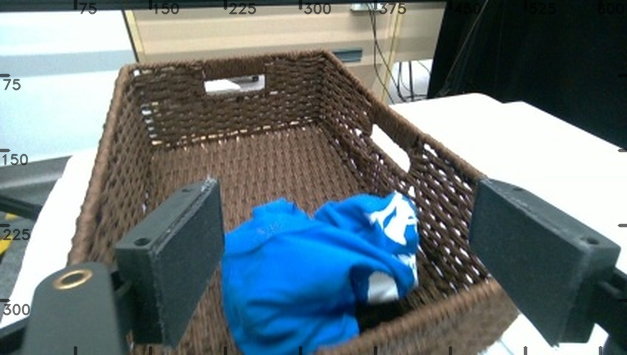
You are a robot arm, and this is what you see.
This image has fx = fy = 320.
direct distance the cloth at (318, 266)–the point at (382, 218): 61 millimeters
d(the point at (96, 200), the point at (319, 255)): 141 millimeters
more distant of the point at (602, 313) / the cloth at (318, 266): the cloth at (318, 266)
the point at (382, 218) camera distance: 236 millimeters
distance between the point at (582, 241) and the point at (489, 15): 1345 millimeters
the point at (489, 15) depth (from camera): 1131 millimeters
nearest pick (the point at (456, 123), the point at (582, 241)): the point at (582, 241)
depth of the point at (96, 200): 190 millimeters
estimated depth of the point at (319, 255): 213 millimeters
